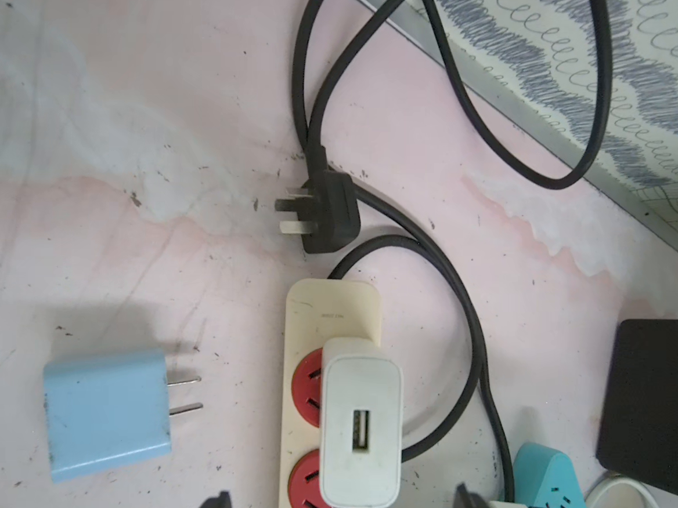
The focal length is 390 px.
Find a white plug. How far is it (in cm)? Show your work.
Pixel: (360, 398)
Edges: (320, 423), (401, 424)
Span in the image = √((401 − 320)² + (424 − 423)²) = 81 px
Real span ≈ 2.5 cm
Distance from the camera = focal length × real span ÷ span in the image = 390 × 2.5 ÷ 81 = 12.0 cm
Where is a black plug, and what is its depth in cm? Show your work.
Pixel: (325, 209)
Edges: (300, 235), (350, 177)
Span in the image = √((350 − 300)² + (235 − 177)²) = 77 px
Real span ≈ 3.7 cm
Distance from the camera = focal length × real span ÷ span in the image = 390 × 3.7 ÷ 77 = 18.7 cm
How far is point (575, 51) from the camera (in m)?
0.286
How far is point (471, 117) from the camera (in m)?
0.281
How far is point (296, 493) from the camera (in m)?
0.178
